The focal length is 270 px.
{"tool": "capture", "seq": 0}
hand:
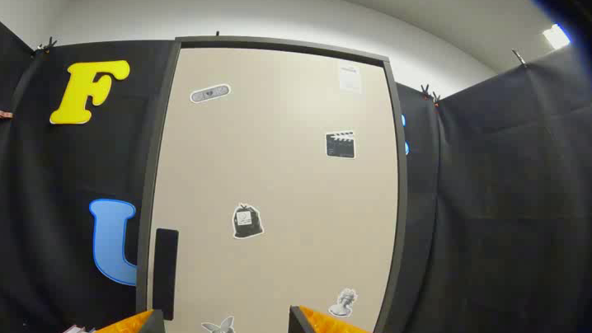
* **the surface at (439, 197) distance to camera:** 99.0 cm
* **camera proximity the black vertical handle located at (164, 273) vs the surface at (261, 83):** the black vertical handle located at (164, 273)
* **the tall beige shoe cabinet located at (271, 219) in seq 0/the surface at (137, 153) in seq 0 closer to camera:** the tall beige shoe cabinet located at (271, 219) in seq 0
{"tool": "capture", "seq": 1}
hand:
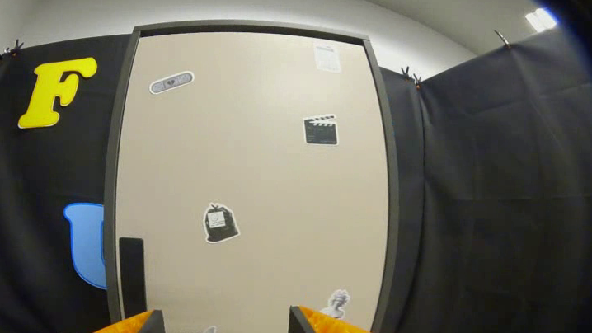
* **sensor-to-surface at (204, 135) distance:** 29.6 cm
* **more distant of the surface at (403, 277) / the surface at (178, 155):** the surface at (403, 277)
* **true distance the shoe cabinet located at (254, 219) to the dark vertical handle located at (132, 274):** 16.0 cm
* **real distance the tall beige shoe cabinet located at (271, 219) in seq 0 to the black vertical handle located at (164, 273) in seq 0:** 16.0 cm
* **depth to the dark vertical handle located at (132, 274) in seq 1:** 23.8 cm
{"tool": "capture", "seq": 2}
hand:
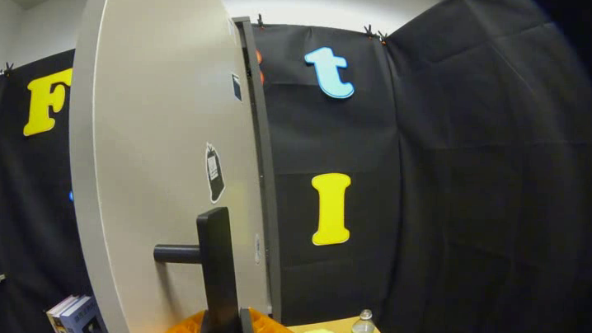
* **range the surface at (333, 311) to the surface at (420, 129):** 87.3 cm
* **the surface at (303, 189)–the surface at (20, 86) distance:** 123.6 cm
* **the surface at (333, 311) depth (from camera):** 95.8 cm
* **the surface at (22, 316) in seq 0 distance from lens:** 37.9 cm
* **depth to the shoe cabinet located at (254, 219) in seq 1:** 29.2 cm
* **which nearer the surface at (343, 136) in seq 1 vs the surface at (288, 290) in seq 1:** the surface at (288, 290) in seq 1
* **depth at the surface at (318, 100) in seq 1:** 34.1 cm
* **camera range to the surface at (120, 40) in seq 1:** 67.5 cm
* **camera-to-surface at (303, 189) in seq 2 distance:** 93.7 cm
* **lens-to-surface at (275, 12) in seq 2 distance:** 95.9 cm
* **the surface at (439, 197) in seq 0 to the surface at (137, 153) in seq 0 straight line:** 111.0 cm
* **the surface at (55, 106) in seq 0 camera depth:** 61.3 cm
